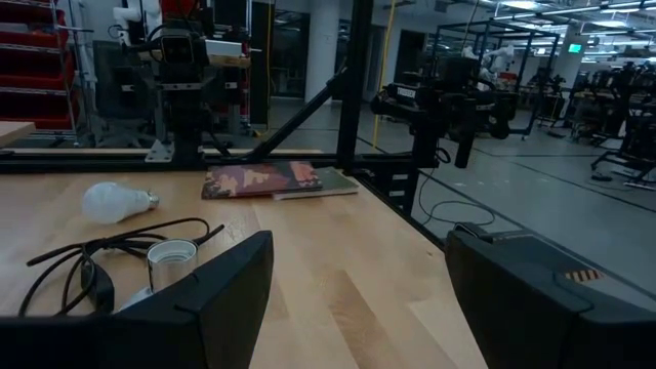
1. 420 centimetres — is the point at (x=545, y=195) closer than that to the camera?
Yes.
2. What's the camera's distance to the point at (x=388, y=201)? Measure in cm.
About 63.8 centimetres.
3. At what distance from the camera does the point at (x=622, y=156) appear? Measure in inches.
About 157.0 inches.
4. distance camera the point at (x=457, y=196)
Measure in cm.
About 294.4 centimetres.
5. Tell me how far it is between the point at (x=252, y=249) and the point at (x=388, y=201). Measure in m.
About 0.566 metres.
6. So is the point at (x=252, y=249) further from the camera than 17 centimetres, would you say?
No.
